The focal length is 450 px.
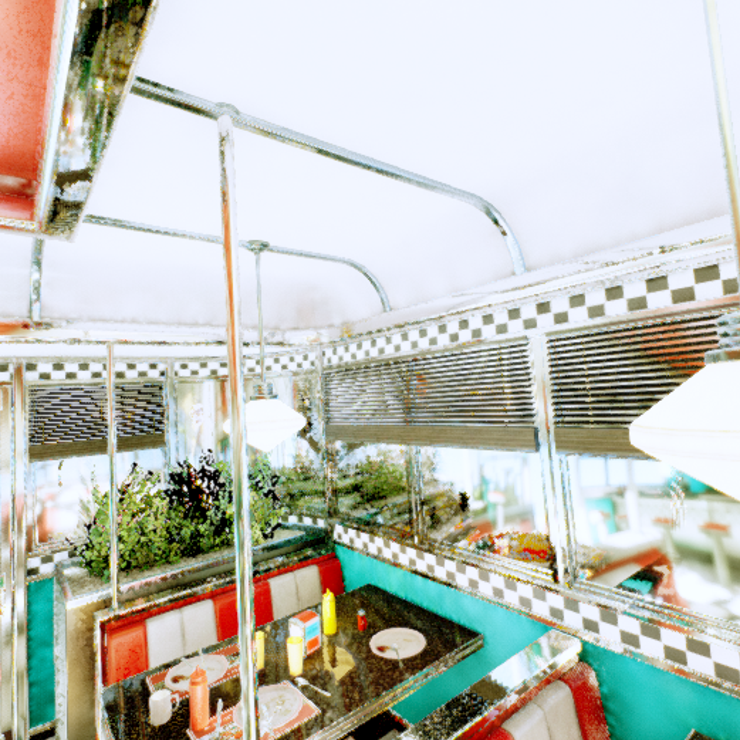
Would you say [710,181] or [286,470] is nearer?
[710,181]

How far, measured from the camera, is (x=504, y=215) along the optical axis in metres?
2.09

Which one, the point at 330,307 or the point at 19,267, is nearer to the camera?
the point at 19,267

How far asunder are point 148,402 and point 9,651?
6.19 feet

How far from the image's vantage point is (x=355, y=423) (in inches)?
138

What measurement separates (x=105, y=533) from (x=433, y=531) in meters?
2.24

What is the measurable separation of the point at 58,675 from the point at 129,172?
10.7 feet

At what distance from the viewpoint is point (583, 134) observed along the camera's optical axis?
155 centimetres

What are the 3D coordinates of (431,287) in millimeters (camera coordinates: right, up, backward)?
(360, 485, -2658)

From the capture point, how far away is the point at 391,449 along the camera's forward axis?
318 cm

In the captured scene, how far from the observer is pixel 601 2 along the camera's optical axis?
101 cm

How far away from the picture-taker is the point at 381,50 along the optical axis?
3.65 ft

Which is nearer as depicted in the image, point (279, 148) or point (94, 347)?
point (279, 148)

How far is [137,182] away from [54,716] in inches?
151

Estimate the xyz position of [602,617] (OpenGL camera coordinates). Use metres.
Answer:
(1.03, -1.09, -2.02)

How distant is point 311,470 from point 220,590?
1177 millimetres

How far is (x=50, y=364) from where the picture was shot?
3448 mm

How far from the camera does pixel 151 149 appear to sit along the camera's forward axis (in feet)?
4.87

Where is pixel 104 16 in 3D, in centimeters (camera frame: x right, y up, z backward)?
(-51, 68, -86)

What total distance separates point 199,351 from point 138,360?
0.56 metres

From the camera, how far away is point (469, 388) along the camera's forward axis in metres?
2.58

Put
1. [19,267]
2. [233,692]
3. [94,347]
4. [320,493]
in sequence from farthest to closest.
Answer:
[320,493], [94,347], [19,267], [233,692]

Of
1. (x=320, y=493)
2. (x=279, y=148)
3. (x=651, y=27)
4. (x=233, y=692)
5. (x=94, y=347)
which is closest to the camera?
(x=651, y=27)
